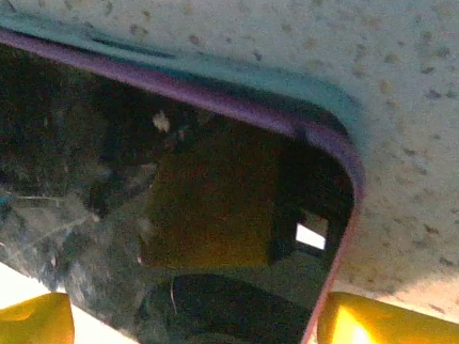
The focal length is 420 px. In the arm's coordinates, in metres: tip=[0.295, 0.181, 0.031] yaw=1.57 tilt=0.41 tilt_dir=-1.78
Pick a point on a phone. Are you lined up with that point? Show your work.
Phone: pixel (186, 202)
Going straight down, the gripper lands at: (208, 291)
Gap right in the picture ≈ -0.006 m
Gap up in the picture ≈ 0.023 m
Picture right, in the arm's axes = (cos(yaw), sin(yaw)) = (cos(1.57), sin(1.57)) = (0.001, 1.000)
Picture up, in the arm's axes = (-sin(yaw), cos(yaw)) = (-1.000, 0.001)
Move = gap right · picture right + gap up · picture up = -0.006 · (0.001, 1.000) + 0.023 · (-1.000, 0.001) = (-0.023, -0.006) m
Target = tip + move = (0.295, 0.181) + (-0.023, -0.006) = (0.272, 0.175) m
Distance to move = √((-0.023)² + (-0.006)²) = 0.024 m
Lined up (within 0.02 m)? 0.024 ≥ 0.02, so no
